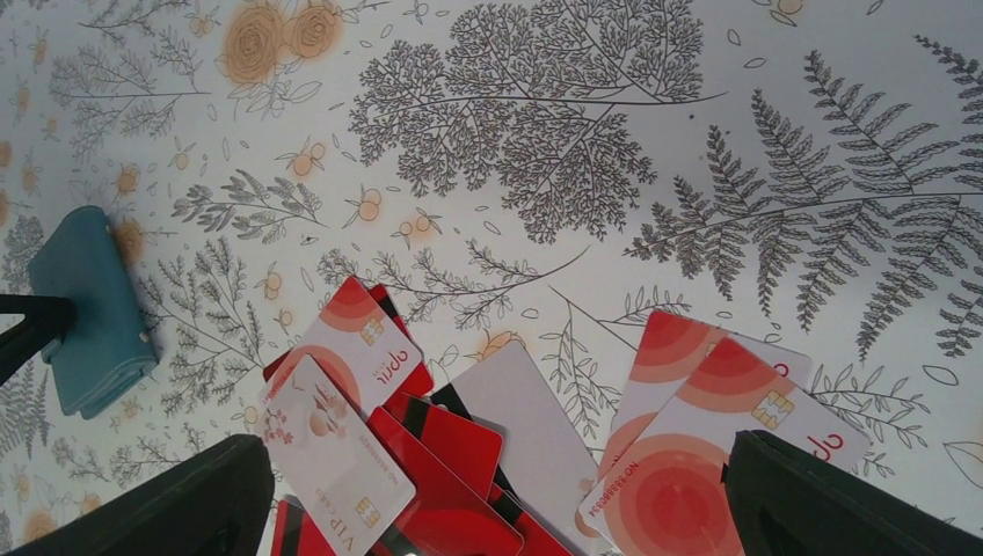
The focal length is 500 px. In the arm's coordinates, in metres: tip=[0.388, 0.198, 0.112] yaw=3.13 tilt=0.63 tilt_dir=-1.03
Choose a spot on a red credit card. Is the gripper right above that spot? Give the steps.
Red credit card: pixel (461, 443)
Where the gripper would land: (602, 391)
Error right in the image ≈ -0.057 m
Error up in the image ≈ -0.024 m
Image right, in the arm's axes = (cos(yaw), sin(yaw)) = (cos(3.13), sin(3.13)) = (-1.000, 0.012)
Image up, in the arm's axes = (-sin(yaw), cos(yaw)) = (-0.012, -1.000)
Move = error right · image right + error up · image up = -0.057 · (-1.000, 0.012) + (-0.024) · (-0.012, -1.000) = (0.057, 0.023) m
New position = tip + move = (0.388, 0.198) + (0.057, 0.023) = (0.445, 0.221) m
Length of the move = √(0.057² + 0.023²) = 0.061 m
Lined up (within 0.02 m)? 0.061 ≥ 0.02, so no
